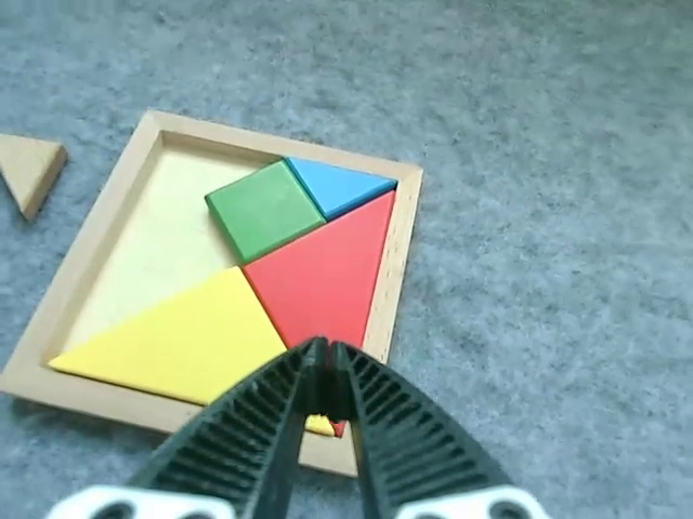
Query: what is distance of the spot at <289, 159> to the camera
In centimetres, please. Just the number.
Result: 19.9
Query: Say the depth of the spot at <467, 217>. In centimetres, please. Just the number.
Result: 20.2
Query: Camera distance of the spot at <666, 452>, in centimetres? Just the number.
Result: 16.3
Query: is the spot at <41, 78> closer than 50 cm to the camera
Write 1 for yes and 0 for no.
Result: 1
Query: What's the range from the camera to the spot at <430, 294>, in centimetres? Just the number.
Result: 18.5
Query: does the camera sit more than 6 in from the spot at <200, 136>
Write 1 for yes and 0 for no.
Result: 1
